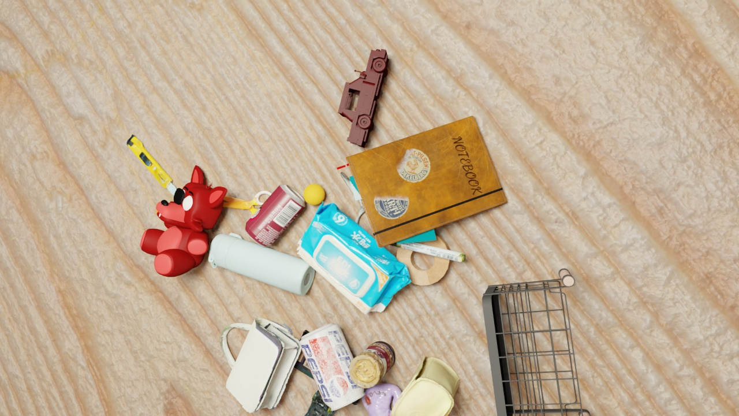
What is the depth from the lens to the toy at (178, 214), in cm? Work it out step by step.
Edges: (203, 171), (157, 272)
Real size parallel to the image plane: about 21.5 cm
Apparent size = sqrt((203 - 157)^2 + (272 - 171)^2) = 111 px
Focal length: about 530 px
Distance = focal length * real size / apparent size = 530 * 21.5 / 111 = 102.7 cm
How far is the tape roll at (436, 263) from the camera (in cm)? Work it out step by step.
Edges: (399, 261), (448, 247)
Real size parallel to the image plane: about 9.0 cm
Apparent size = sqrt((448 - 399)^2 + (261 - 247)^2) = 51 px
Distance = focal length * real size / apparent size = 530 * 9.0 / 51 = 93.5 cm
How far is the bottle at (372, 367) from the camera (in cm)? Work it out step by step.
Edges: (354, 382), (390, 345)
Real size parallel to the image plane: about 9.1 cm
Apparent size = sqrt((390 - 354)^2 + (382 - 345)^2) = 52 px
Distance = focal length * real size / apparent size = 530 * 9.1 / 52 = 92.8 cm
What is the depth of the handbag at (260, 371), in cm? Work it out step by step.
Edges: (257, 318), (257, 411)
Real size parallel to the image plane: about 17.9 cm
Apparent size = 411 - 318 = 93 px
Distance = focal length * real size / apparent size = 530 * 17.9 / 93 = 102.0 cm
